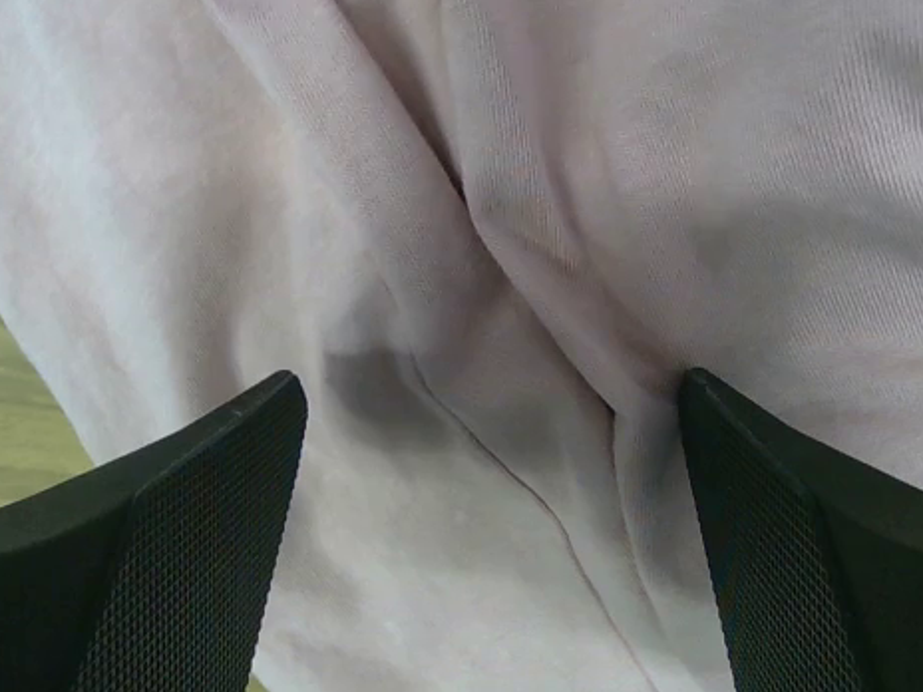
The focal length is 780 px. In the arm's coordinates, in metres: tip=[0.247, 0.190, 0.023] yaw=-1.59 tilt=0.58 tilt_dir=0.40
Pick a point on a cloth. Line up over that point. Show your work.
Cloth: pixel (484, 118)
Where the gripper would land: (486, 389)
Offset right in the picture ≈ 0.001 m
Offset up in the picture ≈ 0.051 m
Picture right, in the arm's axes = (cos(yaw), sin(yaw)) = (cos(-1.59), sin(-1.59)) = (-0.019, -1.000)
Picture up, in the arm's axes = (-sin(yaw), cos(yaw)) = (1.000, -0.019)
Move = offset right × picture right + offset up × picture up = 0.001 × (-0.019, -1.000) + 0.051 × (1.000, -0.019) = (0.051, -0.002) m
New position = tip + move = (0.247, 0.190) + (0.051, -0.002) = (0.298, 0.188) m
Distance to move = √(0.051² + (-0.002)²) = 0.051 m
Lined up to begin with (within 0.02 m)? 0.051 ≥ 0.02, so no
